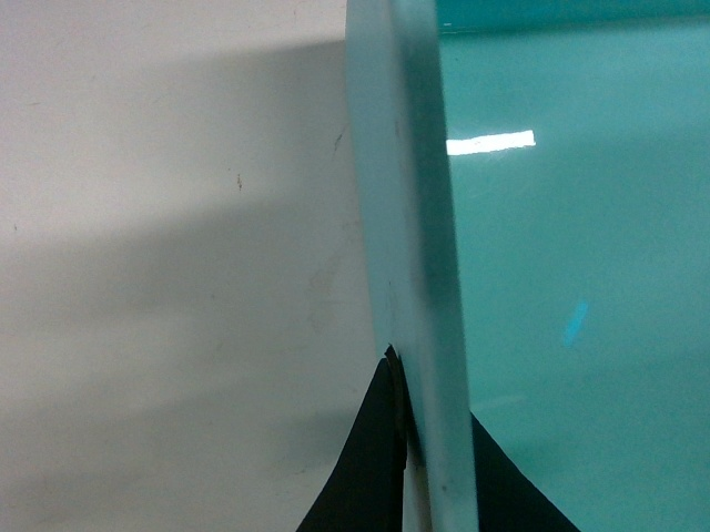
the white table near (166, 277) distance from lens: 142 millimeters
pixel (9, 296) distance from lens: 136 millimeters
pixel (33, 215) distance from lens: 136 millimeters
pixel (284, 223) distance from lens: 145 millimeters
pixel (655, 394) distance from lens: 159 millimeters
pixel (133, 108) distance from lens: 139 millimeters
